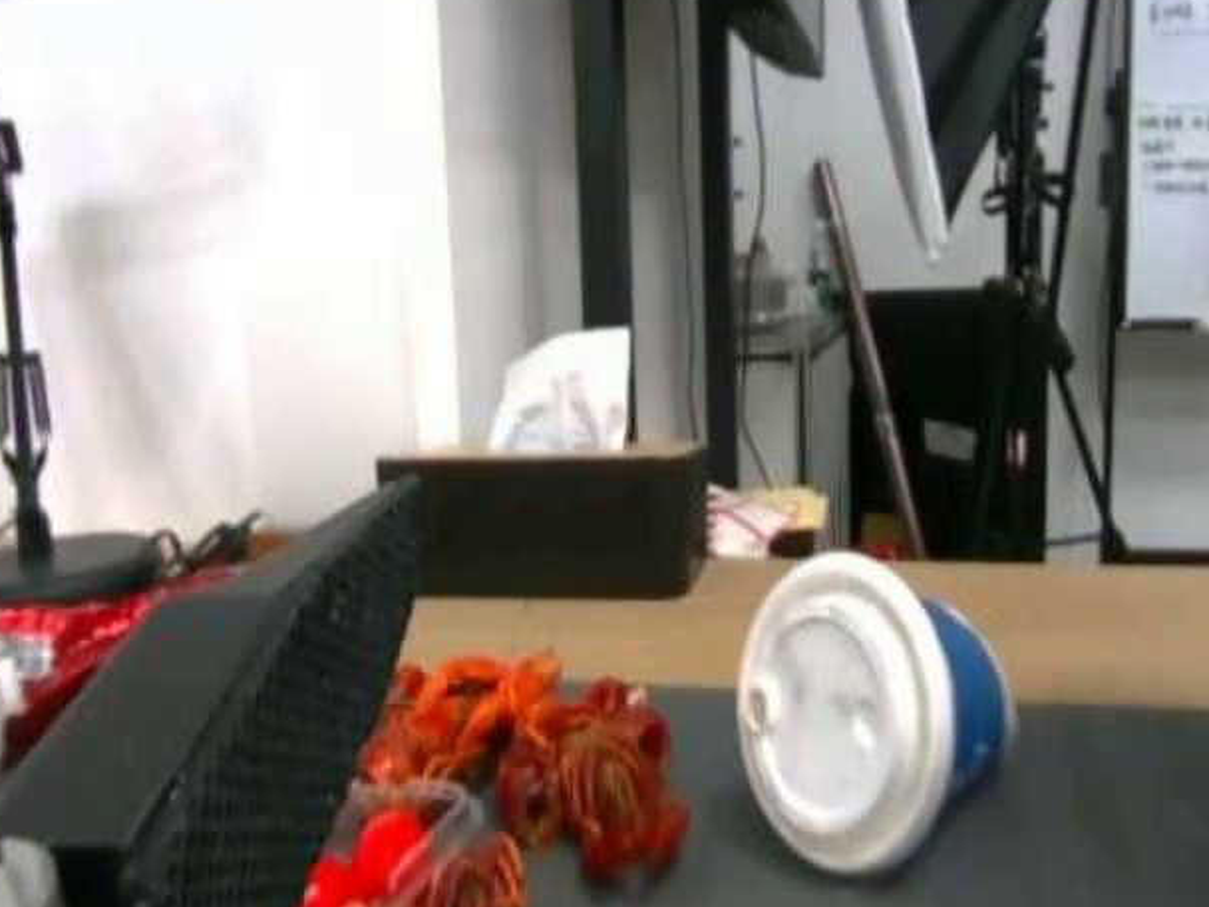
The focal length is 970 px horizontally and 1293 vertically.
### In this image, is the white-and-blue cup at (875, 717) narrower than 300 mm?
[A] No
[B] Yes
[B]

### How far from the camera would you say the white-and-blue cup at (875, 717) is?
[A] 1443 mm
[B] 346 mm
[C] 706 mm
[B]

